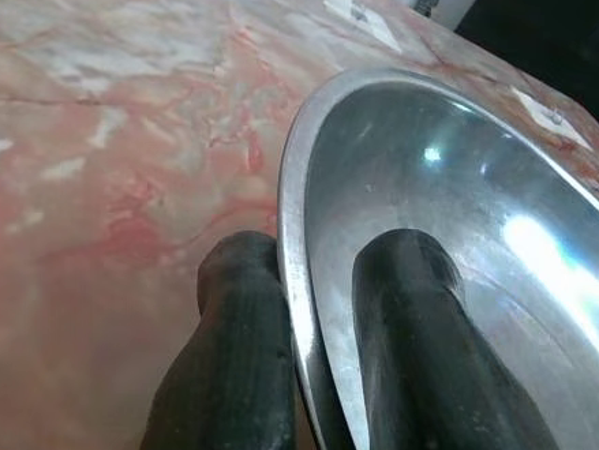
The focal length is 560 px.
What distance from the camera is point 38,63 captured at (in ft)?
0.855

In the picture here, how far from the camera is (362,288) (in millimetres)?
94

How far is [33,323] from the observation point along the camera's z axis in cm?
16.1

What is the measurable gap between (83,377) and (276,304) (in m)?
0.102

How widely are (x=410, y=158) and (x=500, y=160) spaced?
0.043 m

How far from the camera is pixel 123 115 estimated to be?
263 mm

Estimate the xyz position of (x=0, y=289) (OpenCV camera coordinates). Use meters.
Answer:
(-0.090, 0.020, 0.164)

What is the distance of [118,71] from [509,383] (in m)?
0.271

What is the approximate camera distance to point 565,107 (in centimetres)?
83.5

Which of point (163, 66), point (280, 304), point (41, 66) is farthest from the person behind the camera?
point (163, 66)

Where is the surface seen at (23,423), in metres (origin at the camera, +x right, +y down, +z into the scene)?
(-0.071, 0.051, 0.140)

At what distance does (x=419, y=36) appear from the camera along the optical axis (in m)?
0.711

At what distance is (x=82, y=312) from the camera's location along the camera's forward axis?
0.172 m

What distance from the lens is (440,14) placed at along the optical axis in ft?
4.227

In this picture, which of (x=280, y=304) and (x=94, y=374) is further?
(x=94, y=374)

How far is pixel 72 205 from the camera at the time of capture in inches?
8.05

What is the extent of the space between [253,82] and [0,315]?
0.789 ft

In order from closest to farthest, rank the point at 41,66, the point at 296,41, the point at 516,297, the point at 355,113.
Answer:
the point at 355,113
the point at 516,297
the point at 41,66
the point at 296,41

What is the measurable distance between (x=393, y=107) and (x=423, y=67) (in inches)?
18.52

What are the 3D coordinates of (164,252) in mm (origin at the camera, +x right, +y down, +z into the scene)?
(-51, 11, 209)

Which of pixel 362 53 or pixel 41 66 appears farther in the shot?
pixel 362 53

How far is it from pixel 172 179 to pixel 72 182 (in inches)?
1.77
